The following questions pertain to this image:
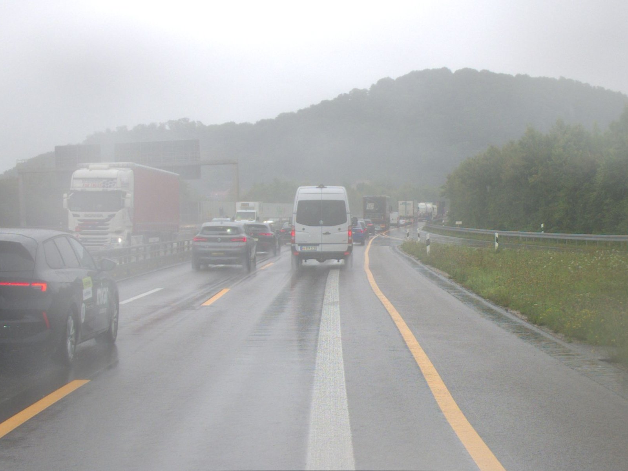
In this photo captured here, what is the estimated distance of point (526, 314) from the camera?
2425cm

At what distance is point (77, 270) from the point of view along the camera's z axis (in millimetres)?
12917

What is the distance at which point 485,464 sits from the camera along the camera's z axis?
28.5 feet

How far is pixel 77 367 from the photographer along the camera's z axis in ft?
42.3

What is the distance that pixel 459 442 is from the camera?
9351 mm

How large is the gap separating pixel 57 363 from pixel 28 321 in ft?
1.58

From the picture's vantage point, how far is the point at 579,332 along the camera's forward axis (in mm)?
18406

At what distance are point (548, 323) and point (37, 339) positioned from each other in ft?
34.4

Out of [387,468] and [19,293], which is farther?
[19,293]

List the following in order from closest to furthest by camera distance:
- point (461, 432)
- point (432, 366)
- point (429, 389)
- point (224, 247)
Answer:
point (461, 432)
point (429, 389)
point (432, 366)
point (224, 247)

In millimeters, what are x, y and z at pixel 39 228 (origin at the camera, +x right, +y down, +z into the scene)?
(-2637, -67, 12930)

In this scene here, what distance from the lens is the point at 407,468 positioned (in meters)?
8.45

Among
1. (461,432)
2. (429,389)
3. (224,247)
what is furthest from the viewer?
(224,247)

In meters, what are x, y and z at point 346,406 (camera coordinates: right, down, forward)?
(0.27, 1.42, 11.23)

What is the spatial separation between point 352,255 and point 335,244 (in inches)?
24.3

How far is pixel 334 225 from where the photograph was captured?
41.7 m

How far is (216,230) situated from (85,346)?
1088 inches

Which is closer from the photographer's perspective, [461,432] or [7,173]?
[461,432]

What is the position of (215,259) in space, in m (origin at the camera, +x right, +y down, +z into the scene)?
(-2.99, 0.73, 40.92)

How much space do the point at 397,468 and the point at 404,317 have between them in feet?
43.5

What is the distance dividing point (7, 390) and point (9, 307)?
30.4 inches

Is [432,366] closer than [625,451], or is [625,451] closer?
[625,451]

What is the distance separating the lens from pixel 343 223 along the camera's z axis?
4173 cm
